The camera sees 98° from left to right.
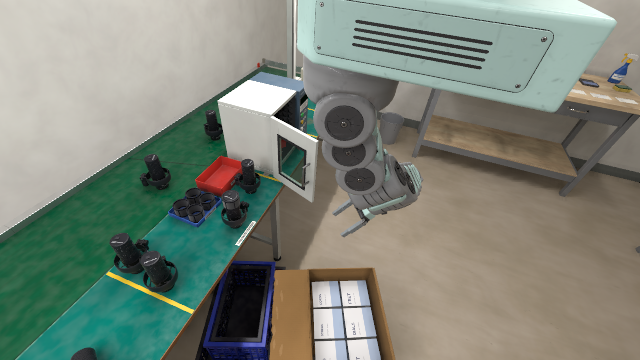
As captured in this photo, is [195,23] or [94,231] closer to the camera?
[94,231]

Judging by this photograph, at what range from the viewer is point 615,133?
2152 mm

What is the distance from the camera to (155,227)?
1.123 meters

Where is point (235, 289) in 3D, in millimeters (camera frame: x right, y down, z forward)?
(-512, 664, 1702)

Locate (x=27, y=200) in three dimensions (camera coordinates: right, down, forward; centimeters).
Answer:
(-129.3, 9.1, 124.1)

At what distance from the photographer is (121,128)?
5.132ft

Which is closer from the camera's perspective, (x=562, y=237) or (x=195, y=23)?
(x=195, y=23)

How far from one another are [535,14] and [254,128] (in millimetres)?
1118

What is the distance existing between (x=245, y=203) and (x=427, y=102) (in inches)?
98.85

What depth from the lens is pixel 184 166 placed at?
1412 millimetres

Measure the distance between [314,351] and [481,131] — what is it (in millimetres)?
2654

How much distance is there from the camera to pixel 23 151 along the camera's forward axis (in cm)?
117.8

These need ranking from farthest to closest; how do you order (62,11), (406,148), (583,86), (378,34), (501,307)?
(406,148)
(583,86)
(501,307)
(62,11)
(378,34)

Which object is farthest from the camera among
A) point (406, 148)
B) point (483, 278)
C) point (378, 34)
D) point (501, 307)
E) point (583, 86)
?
point (406, 148)

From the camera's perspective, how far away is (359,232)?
211.8 centimetres

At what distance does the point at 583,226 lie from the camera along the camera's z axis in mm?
2327

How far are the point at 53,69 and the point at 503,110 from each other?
3460mm

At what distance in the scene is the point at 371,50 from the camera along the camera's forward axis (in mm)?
323

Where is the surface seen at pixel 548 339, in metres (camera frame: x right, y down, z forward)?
(1.331, 0.929, 1.635)

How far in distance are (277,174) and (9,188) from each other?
3.627ft

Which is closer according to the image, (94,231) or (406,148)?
(94,231)

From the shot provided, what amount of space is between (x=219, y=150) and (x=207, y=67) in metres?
0.902

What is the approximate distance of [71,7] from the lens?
3.916ft
